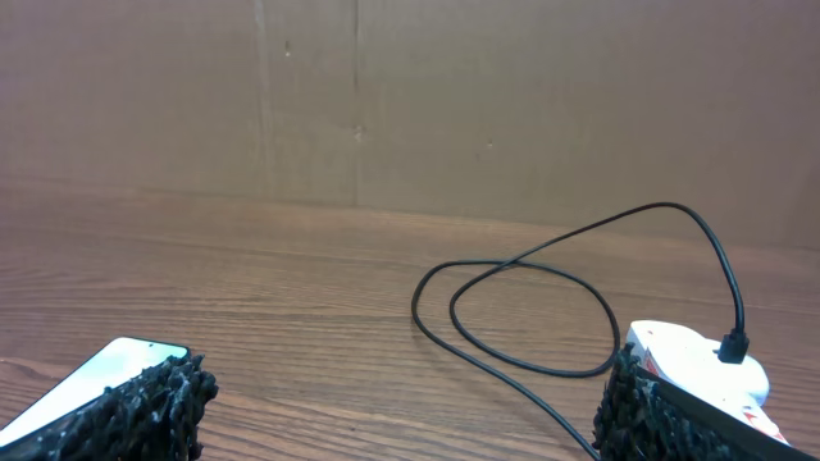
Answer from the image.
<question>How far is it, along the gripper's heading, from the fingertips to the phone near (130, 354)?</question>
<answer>0.191 m</answer>
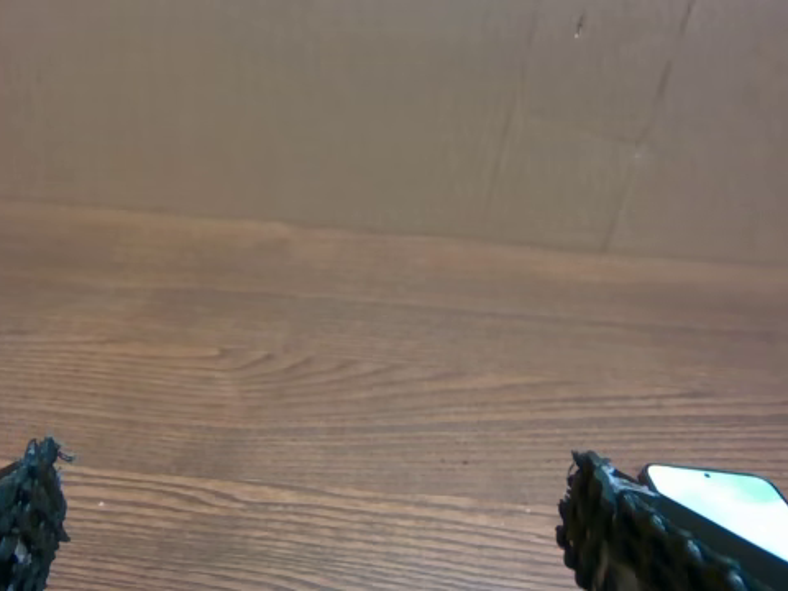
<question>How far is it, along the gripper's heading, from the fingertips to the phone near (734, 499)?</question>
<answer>0.151 m</answer>
